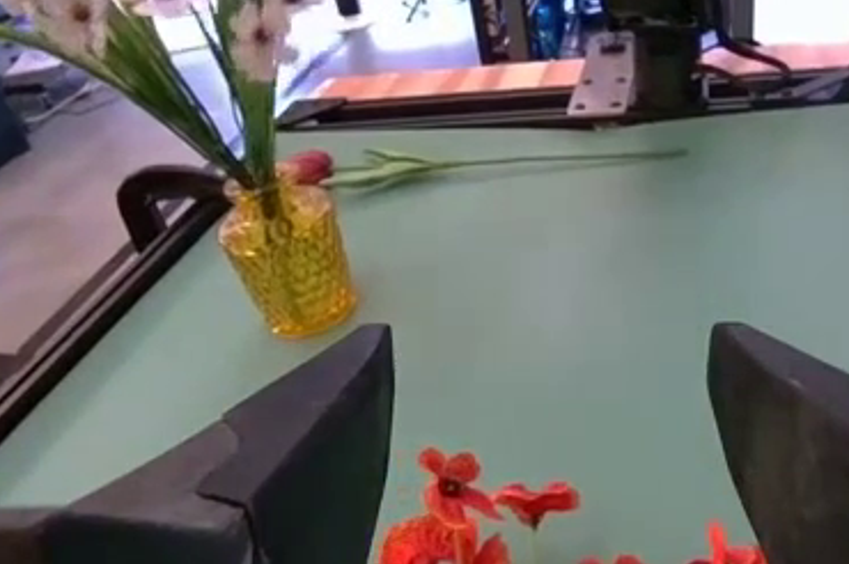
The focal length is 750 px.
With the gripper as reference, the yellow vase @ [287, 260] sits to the left.
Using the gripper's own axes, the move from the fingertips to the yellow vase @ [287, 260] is 127 mm to the left, 112 mm down and 314 mm forward.
